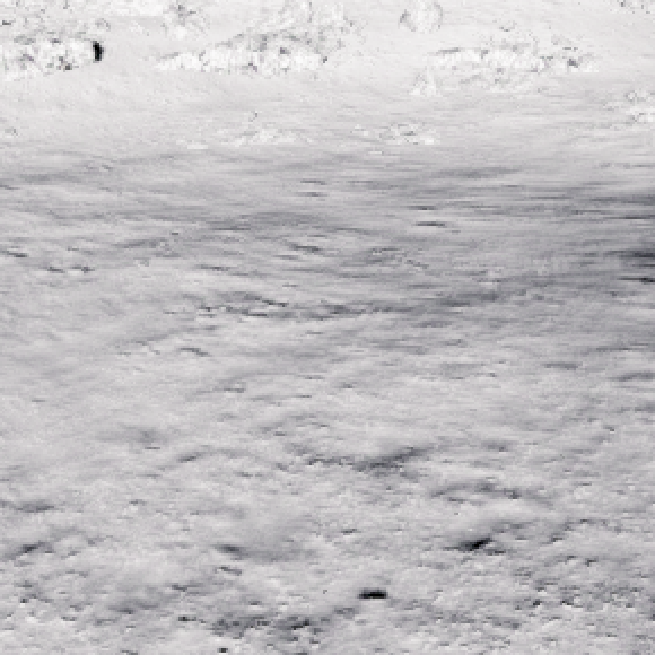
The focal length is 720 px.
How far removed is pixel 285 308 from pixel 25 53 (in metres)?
39.9

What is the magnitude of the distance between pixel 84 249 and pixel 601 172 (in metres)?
23.1

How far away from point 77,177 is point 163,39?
80.2 feet

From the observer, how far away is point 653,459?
31.4ft

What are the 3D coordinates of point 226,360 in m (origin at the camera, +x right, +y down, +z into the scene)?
(-2.04, 0.68, 14.18)

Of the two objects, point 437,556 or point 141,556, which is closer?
point 437,556

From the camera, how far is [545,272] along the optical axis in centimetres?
1762

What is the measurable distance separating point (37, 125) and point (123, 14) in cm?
2018

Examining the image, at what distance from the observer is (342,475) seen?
9991 mm

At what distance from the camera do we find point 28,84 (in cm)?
4628

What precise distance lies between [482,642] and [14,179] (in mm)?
32315

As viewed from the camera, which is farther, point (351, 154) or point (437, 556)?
point (351, 154)

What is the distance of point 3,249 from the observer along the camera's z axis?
861 inches

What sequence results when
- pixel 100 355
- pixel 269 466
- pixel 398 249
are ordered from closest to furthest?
pixel 269 466 → pixel 100 355 → pixel 398 249

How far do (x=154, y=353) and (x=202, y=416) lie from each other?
3.21 metres

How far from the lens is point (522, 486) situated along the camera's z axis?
9.34 m

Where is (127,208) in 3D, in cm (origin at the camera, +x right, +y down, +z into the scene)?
(-770, -444, 2737)

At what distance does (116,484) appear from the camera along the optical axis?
10346mm

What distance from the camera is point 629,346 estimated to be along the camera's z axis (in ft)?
42.4

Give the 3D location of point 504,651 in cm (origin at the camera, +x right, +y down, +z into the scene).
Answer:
(165, 308, 677)

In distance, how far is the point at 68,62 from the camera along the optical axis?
4844 centimetres

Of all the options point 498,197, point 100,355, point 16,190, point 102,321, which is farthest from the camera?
point 16,190

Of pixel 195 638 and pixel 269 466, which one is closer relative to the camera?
pixel 195 638
